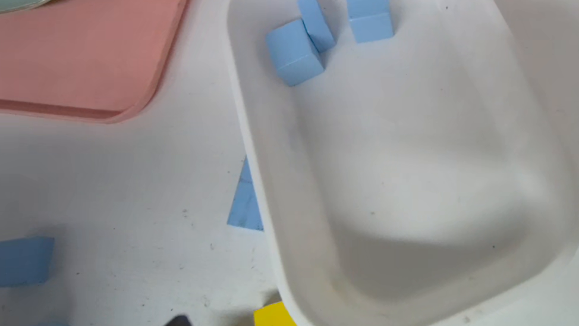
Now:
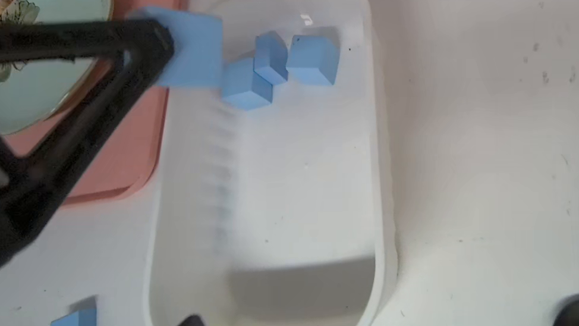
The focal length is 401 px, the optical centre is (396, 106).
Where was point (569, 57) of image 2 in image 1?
out of view
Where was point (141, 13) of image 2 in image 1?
moved
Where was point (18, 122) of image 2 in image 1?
out of view
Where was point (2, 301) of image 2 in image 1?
out of view
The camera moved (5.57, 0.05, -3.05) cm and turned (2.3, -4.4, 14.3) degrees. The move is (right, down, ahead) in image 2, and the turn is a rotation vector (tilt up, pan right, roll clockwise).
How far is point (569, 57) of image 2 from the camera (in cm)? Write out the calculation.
In image 1: out of view, so can't triangulate
Depth by eye ≈ 29.0 cm
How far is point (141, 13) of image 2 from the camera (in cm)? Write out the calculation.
In image 1: it moved, so can't triangulate
Depth by eye ≈ 15.7 cm
